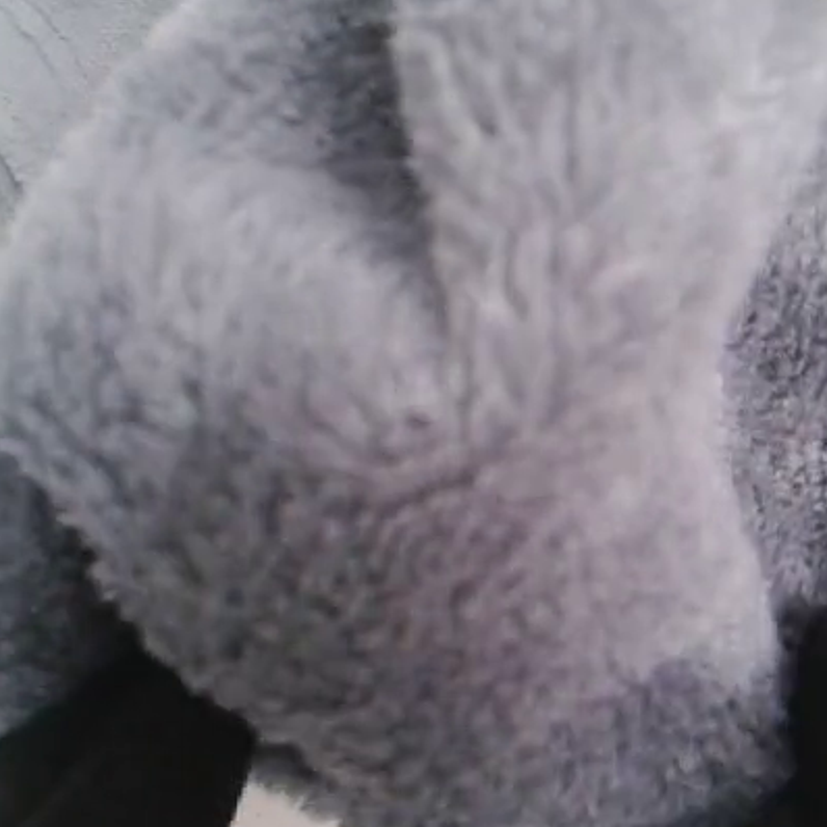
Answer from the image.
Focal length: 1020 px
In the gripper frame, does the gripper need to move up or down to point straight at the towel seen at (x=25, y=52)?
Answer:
up
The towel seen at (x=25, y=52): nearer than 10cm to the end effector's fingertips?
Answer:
no
